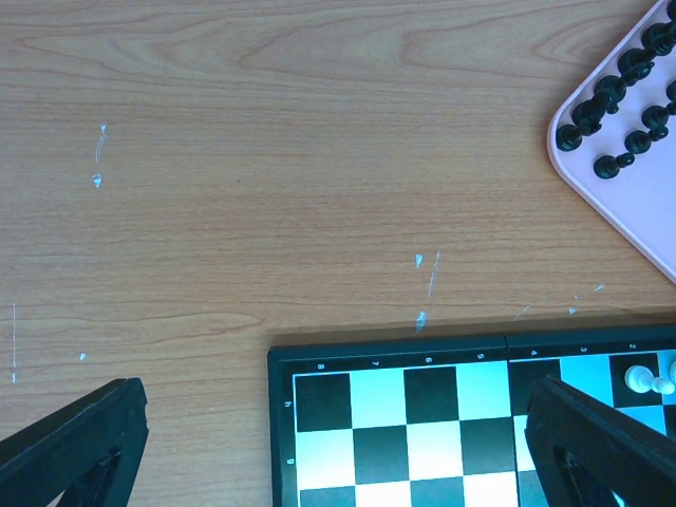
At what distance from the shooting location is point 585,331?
250 mm

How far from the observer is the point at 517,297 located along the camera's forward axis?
263mm

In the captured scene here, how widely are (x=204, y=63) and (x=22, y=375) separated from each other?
0.218 meters

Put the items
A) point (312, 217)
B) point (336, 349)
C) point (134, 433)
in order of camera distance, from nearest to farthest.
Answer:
1. point (134, 433)
2. point (336, 349)
3. point (312, 217)

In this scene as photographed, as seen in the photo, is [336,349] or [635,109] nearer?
[336,349]

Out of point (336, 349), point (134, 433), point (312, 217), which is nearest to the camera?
point (134, 433)

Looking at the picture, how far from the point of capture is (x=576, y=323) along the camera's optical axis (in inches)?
10.42

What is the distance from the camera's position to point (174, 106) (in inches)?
10.19

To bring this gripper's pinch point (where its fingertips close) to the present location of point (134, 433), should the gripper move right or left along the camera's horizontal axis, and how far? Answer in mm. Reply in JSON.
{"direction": "left", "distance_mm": 44}

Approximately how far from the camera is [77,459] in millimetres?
70

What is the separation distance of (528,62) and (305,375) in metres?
0.251

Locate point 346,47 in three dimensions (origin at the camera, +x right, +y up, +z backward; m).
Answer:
(0.009, 0.137, -0.270)

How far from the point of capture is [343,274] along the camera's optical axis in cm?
25.7

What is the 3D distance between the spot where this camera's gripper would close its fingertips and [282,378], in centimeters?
14.6

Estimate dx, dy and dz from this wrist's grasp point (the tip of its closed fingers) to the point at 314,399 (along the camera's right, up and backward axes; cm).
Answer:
(-1.2, -4.7, -13.8)

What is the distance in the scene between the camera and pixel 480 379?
241mm

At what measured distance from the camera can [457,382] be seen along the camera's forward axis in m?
0.240

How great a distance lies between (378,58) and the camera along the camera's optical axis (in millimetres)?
270

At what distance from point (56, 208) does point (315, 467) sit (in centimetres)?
21.7

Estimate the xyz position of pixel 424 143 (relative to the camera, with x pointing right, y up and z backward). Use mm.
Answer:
(58, 73, -268)

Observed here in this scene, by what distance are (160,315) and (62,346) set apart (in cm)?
5.9

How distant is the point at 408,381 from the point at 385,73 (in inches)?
7.68

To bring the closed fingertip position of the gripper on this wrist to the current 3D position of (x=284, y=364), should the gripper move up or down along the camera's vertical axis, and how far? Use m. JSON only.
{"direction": "down", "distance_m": 0.028}

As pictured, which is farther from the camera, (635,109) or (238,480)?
(635,109)

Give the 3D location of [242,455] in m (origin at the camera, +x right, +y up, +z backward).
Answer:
(-0.054, -0.119, -0.244)

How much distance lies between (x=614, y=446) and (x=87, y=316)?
0.263 metres

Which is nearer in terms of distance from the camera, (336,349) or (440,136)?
(336,349)
